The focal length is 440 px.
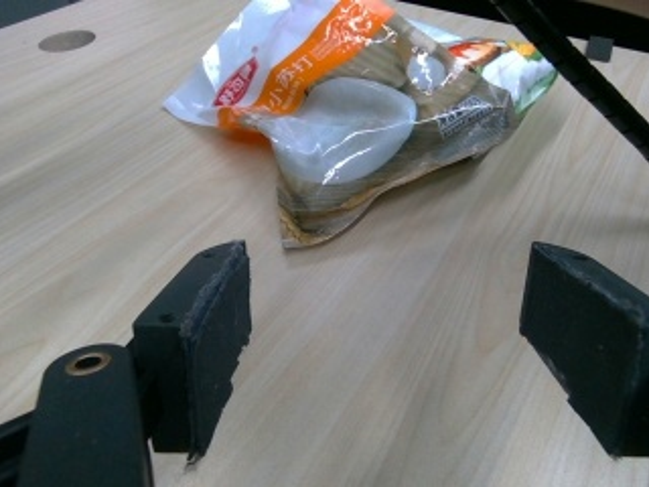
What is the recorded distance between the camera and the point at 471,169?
10.61 inches

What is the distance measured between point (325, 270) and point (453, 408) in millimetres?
88

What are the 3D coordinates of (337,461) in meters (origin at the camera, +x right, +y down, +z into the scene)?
(0.005, 0.080, 0.160)

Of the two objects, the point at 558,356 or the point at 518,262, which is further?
the point at 518,262

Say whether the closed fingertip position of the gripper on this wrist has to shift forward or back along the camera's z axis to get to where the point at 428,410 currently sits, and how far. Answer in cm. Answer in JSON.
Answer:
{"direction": "forward", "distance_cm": 5.7}

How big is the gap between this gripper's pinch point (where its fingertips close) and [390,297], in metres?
0.098

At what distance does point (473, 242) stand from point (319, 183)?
3.40 inches

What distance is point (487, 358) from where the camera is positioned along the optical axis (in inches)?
7.22

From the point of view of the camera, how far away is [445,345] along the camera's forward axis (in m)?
0.188

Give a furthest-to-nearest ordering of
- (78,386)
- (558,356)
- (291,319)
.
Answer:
(291,319) > (558,356) > (78,386)

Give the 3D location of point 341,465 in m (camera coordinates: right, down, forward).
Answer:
(0.006, 0.081, 0.159)

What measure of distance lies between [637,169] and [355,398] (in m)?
0.230

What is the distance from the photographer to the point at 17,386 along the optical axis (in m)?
0.188

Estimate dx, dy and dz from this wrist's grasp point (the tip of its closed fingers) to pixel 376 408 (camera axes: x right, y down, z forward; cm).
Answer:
(0.4, 5.7, 5.9)

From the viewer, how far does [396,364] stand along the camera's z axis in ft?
0.605

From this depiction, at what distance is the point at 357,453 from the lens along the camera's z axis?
0.161 meters

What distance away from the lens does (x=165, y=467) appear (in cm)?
16.2

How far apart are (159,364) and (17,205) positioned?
9.87 inches

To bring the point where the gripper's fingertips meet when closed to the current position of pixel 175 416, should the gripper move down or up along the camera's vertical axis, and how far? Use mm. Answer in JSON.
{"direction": "down", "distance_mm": 21}

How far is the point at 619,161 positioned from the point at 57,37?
0.490m

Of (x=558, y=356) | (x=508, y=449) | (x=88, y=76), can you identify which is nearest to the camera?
(x=558, y=356)

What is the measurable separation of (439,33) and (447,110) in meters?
0.103

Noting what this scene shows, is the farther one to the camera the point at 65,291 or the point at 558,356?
the point at 65,291

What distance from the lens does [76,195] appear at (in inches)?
10.62

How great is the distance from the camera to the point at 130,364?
0.223ft

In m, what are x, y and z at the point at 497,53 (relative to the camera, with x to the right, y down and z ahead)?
(0.107, -0.117, 0.264)

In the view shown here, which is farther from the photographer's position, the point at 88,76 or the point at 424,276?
the point at 88,76
